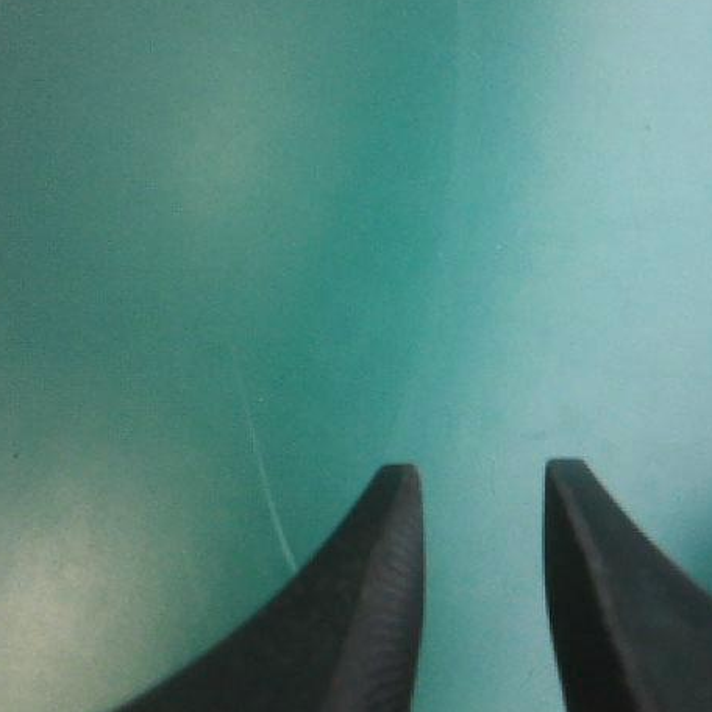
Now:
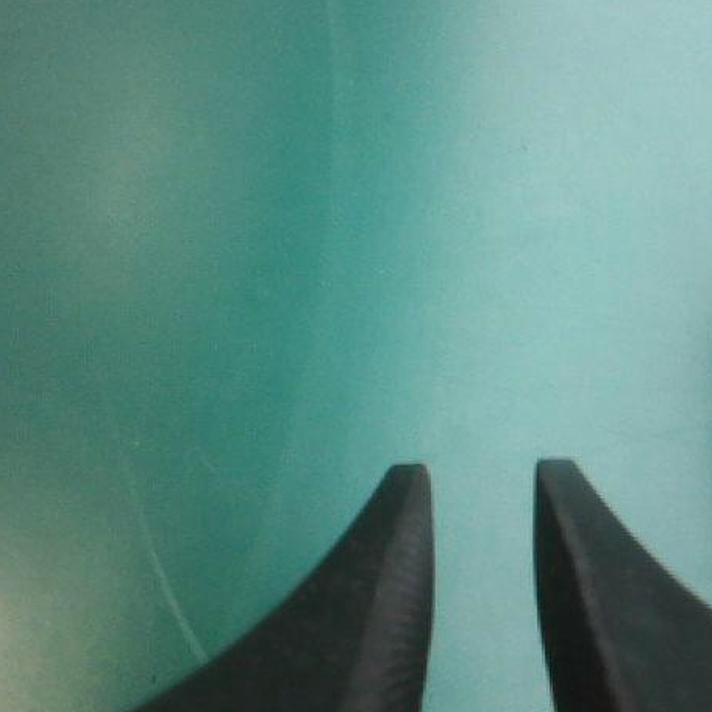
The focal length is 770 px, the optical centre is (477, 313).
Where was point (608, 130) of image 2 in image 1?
out of view
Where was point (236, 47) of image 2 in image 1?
[365, 22]
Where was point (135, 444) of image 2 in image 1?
[259, 401]
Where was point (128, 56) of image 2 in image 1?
[264, 29]
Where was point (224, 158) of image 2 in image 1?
[350, 130]
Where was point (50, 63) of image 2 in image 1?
[192, 33]
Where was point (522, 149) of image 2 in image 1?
[643, 130]
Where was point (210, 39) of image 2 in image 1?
[340, 13]
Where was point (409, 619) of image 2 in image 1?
on the gripper
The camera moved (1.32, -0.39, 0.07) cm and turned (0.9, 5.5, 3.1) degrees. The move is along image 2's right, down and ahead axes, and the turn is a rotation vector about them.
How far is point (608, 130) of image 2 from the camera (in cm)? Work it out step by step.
Match in image 1: out of view, so can't triangulate
Estimated depth ≈ 29.9 cm
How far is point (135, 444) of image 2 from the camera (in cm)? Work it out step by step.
Match in image 1: (259, 401)
Lens distortion: small
With the camera's turn undone = (259, 401) rotated by (-0.9, -5.5, -3.1) degrees = (182, 430)
Shift in x = 182 − 135 = 47 px
Pixels from centre = 182 − 477 = -295 px
Depth = (focal length × move right − pixels from centre × move ahead) / shift = (770 × 1.32 − (-295) × 0.07) / 47 = (1016.4 − (-20.65)) / 47 = 1037.05 / 47 = 22.1 cm
